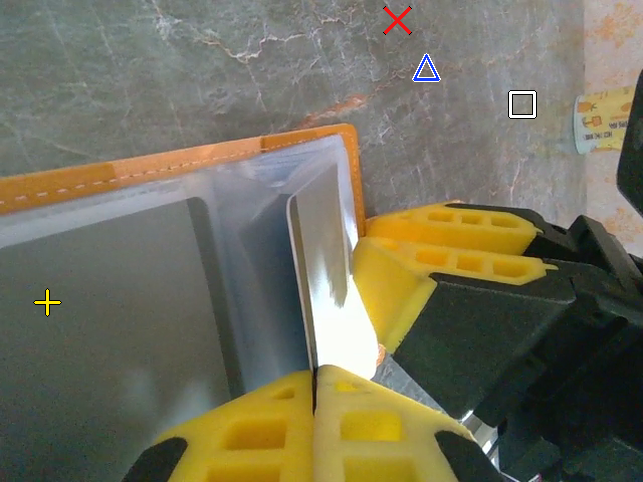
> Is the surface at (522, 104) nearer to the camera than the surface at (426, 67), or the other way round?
The surface at (426, 67).
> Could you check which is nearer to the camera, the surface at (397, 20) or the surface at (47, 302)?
The surface at (47, 302).
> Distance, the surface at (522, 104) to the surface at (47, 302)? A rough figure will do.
36cm.
